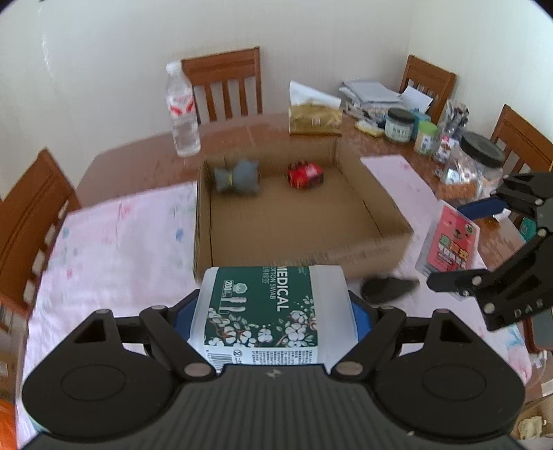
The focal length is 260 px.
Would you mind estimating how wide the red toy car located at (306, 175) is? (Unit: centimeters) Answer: 6
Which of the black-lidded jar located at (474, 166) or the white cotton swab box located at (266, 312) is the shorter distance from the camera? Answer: white cotton swab box
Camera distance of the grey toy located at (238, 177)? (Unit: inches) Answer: 16
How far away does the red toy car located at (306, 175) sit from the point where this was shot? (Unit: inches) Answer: 16
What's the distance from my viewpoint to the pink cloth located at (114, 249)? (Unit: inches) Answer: 14
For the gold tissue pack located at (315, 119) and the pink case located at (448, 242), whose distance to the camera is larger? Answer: gold tissue pack
